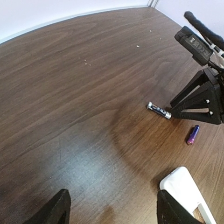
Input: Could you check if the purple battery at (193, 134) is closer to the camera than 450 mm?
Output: Yes.
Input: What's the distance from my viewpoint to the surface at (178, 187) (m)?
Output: Close to 0.172 m.
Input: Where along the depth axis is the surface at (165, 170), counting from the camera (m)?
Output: I'd say 0.199 m.
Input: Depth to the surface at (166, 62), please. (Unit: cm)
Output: Roughly 32.8 cm from the viewpoint.
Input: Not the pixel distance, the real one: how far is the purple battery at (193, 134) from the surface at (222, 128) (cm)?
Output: About 10.8 cm, straight-line.
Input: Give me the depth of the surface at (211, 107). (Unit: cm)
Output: Roughly 18.7 cm from the viewpoint.
